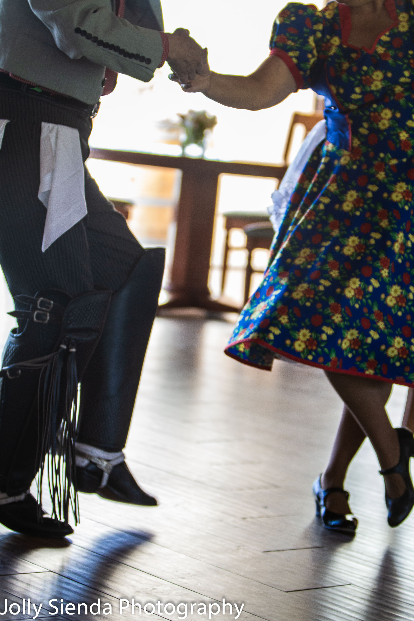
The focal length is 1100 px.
What's the spatial distance between the black leather boot at pixel x=117, y=385 and the spot at x=78, y=349?
a: 0.16 m
b: 0.30 m
Answer:
a
What's the depth of the black leather boot at pixel x=117, y=385 in this frame?
a: 16.88 m
b: 2.31 m
c: 8.69 m
d: 4.48 m
Answer:
b
Given 1 m, is the spot at x=4, y=526 nearer the camera than that?
a: No
b: Yes
Answer:
a
